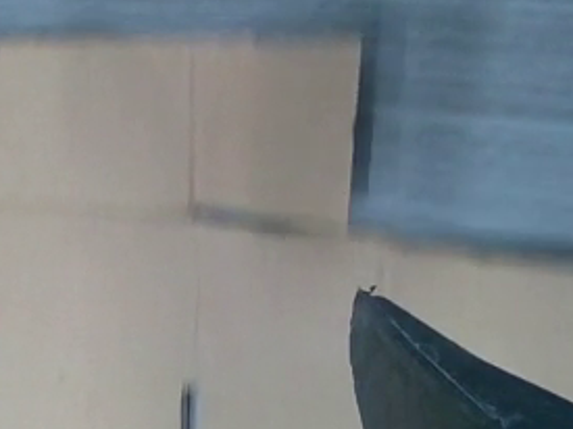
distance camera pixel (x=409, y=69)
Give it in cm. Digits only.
25.0
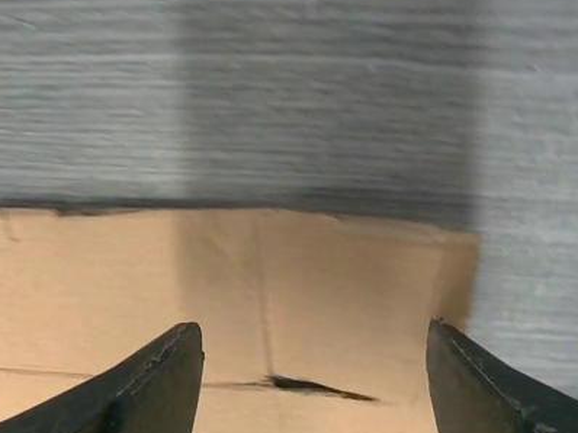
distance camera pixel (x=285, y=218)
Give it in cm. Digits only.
15.9
